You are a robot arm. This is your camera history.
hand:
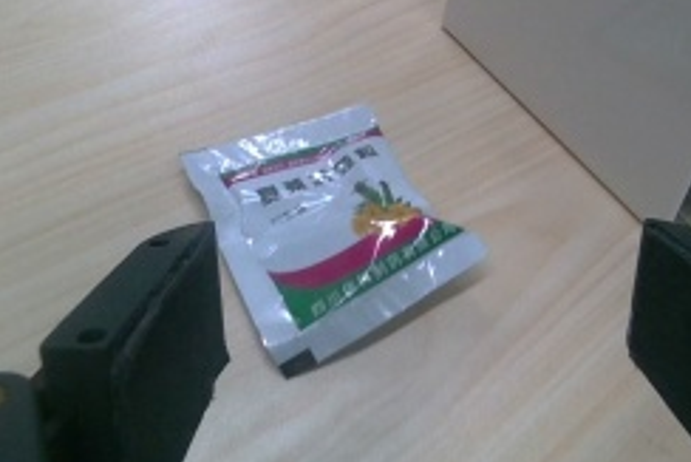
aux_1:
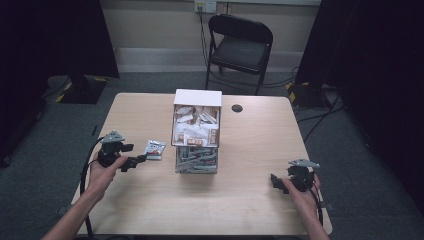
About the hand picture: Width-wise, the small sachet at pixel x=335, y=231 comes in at 0.065 m.
